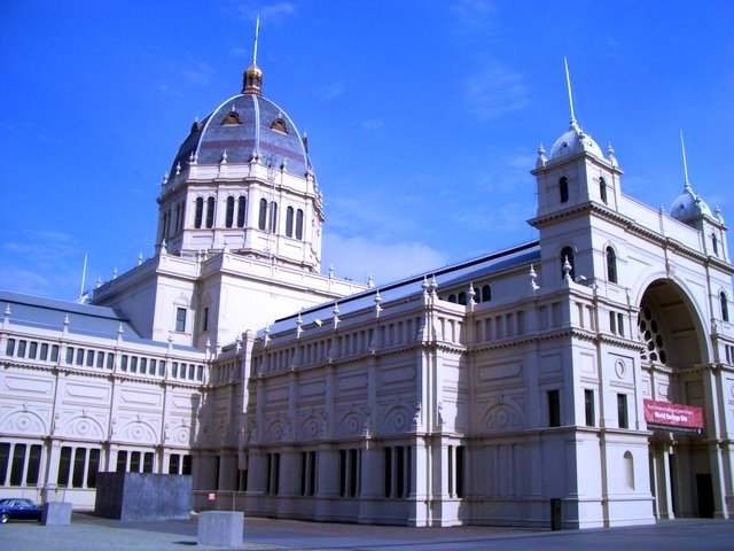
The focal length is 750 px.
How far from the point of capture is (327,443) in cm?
5438

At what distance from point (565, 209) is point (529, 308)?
23.3 ft

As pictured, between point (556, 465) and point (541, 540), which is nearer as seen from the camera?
point (541, 540)

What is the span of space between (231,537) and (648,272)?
118ft

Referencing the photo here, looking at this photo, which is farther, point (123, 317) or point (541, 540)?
point (123, 317)

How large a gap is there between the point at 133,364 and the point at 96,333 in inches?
206

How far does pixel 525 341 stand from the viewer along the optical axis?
45.9 m

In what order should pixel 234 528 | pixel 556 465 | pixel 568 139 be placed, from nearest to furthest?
pixel 234 528 → pixel 556 465 → pixel 568 139

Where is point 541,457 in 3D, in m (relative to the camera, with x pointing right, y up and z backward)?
(10.18, -10.58, -43.69)

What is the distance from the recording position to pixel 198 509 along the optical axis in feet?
210

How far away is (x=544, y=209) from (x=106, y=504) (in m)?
33.5

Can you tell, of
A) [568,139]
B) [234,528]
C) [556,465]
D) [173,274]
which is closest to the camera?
[234,528]

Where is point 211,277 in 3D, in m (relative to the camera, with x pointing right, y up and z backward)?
(-15.21, -0.17, -73.44)

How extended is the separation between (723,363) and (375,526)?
2883 centimetres

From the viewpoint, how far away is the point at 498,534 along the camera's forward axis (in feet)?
121

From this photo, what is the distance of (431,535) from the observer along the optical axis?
36.6 meters

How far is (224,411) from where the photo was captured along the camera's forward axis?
6712 cm

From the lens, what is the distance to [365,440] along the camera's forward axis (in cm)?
5081

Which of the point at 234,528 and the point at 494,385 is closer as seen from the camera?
the point at 234,528

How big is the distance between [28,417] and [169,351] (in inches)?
506

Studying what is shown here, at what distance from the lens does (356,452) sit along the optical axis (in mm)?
52750

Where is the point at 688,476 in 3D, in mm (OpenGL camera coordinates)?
(23497, -14701, -54812)

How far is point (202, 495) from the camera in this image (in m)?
63.9
